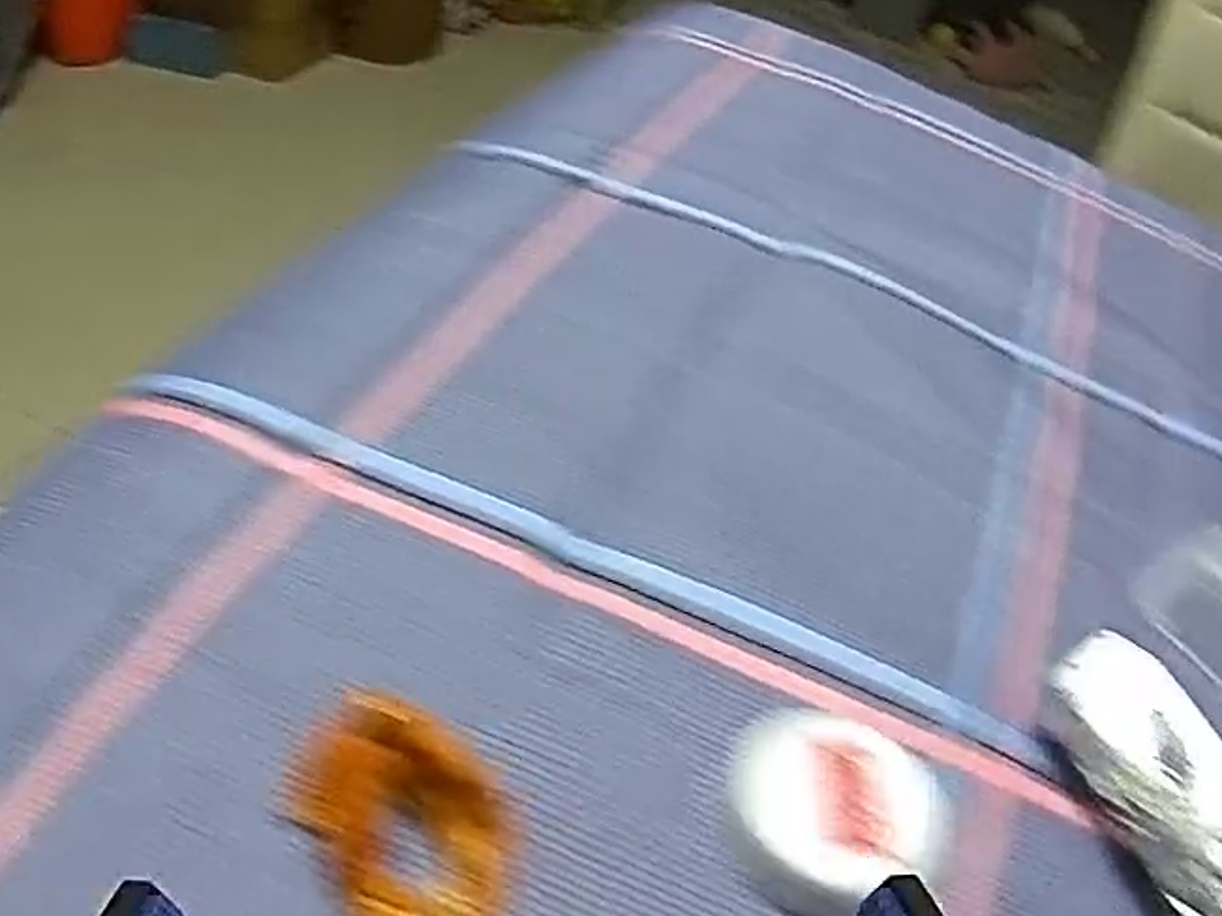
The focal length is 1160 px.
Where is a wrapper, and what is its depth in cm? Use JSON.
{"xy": [412, 849], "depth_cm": 19.8}
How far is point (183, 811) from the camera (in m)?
0.196
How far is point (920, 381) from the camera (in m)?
0.316
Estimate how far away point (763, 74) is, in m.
0.457
